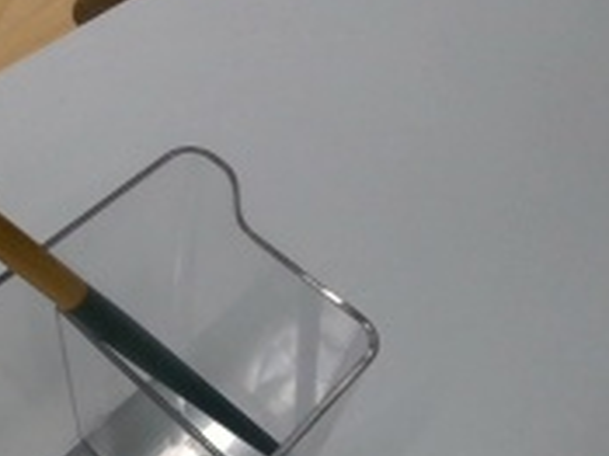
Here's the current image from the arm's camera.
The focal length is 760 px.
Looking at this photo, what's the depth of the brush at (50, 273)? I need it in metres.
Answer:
Depth: 0.140 m.
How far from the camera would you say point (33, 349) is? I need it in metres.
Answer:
Somewhere near 0.164 m.
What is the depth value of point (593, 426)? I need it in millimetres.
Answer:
Around 260 mm.
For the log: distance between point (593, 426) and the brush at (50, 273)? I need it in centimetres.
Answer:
It comes to 19.5 cm.
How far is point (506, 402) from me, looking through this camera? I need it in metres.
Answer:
About 0.260 m from the camera.
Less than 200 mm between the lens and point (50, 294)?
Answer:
Yes.
